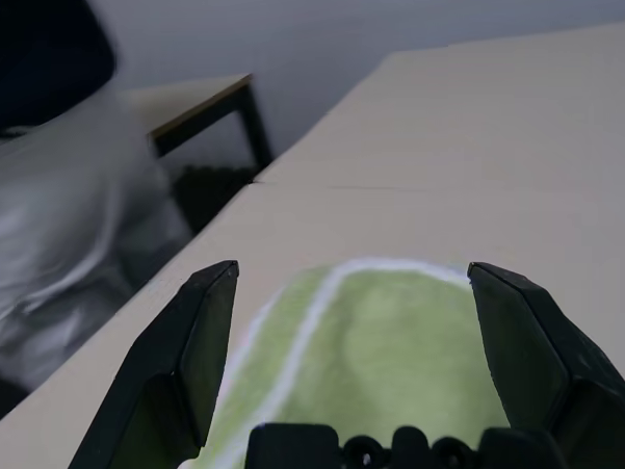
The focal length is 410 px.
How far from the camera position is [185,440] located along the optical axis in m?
0.082

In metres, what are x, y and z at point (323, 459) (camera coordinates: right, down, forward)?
(0.002, 0.033, 0.060)

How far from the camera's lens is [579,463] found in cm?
7.6

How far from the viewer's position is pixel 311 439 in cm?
6.3

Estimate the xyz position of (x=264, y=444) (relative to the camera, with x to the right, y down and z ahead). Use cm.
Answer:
(-0.7, 3.2, 6.1)

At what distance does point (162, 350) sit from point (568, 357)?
7.7 centimetres

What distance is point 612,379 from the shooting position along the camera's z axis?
7.3cm

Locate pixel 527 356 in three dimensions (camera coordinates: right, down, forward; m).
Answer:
(0.047, 0.027, 0.088)

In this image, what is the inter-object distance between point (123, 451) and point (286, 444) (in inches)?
0.99

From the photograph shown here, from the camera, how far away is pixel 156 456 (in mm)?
74

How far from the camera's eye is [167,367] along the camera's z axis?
0.241ft

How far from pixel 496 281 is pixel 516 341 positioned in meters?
0.018

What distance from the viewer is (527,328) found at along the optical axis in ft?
0.292

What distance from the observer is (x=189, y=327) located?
84mm

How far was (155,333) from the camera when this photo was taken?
0.275 ft
